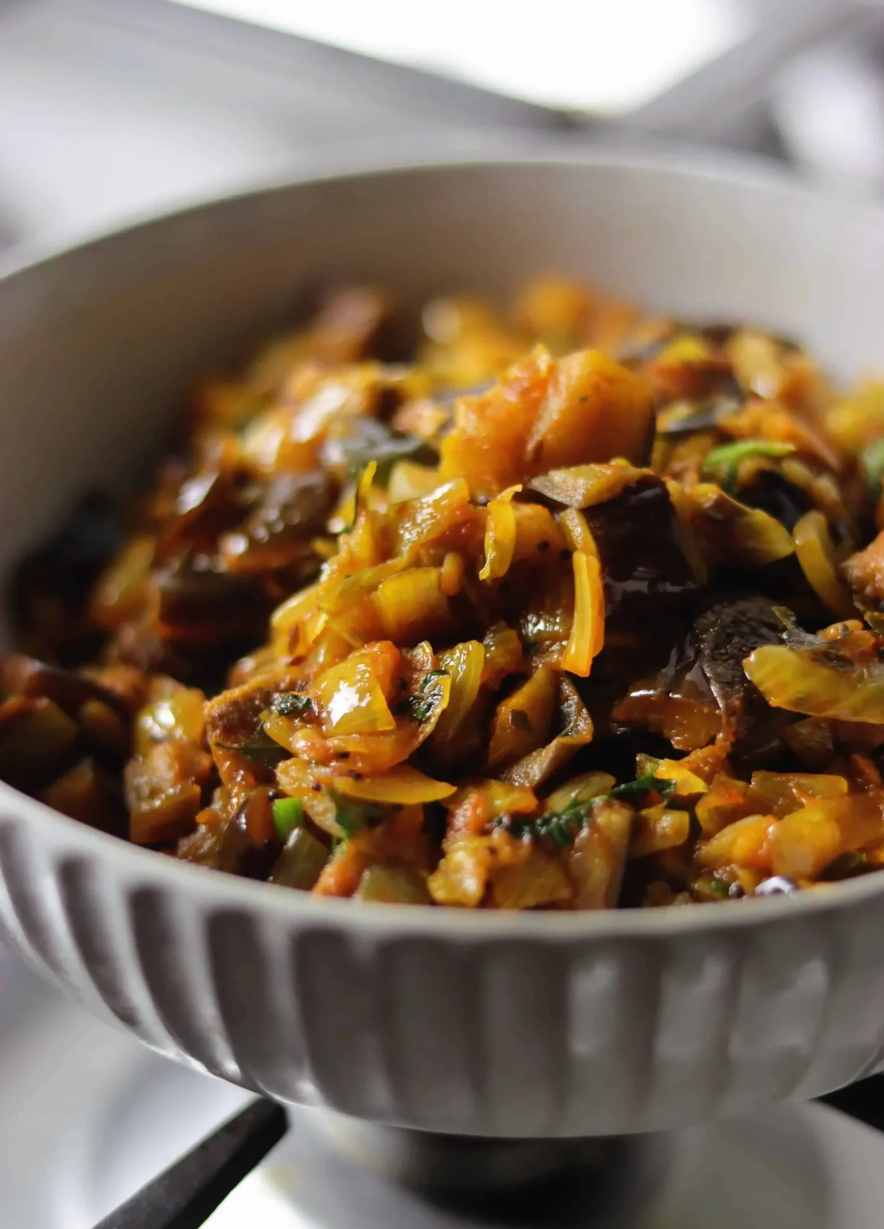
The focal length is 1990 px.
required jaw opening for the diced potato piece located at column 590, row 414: 2cm.
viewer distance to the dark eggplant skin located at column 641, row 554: 34cm.
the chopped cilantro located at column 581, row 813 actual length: 3cm.
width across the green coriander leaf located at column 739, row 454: 1cm.
